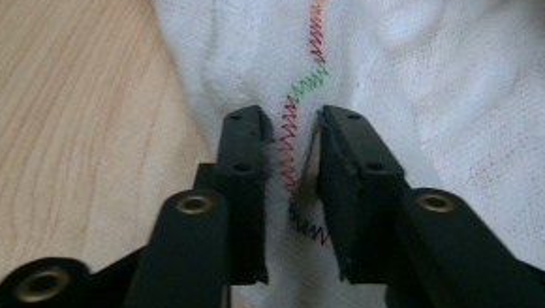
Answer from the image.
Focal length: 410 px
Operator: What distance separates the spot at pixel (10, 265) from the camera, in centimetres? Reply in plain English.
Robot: Close to 12.6cm.
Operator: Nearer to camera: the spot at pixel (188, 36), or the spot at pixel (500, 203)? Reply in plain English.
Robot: The spot at pixel (500, 203) is nearer.
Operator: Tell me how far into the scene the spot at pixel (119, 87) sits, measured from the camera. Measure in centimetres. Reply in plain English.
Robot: Looks like 15.0cm.
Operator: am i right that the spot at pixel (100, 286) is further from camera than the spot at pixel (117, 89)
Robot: No.
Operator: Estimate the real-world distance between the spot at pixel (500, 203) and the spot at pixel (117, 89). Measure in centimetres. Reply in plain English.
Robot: They're about 13.0cm apart.
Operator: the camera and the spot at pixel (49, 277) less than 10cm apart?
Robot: Yes.
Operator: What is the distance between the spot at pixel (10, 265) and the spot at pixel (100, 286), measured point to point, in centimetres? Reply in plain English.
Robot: Roughly 8.6cm in a straight line.
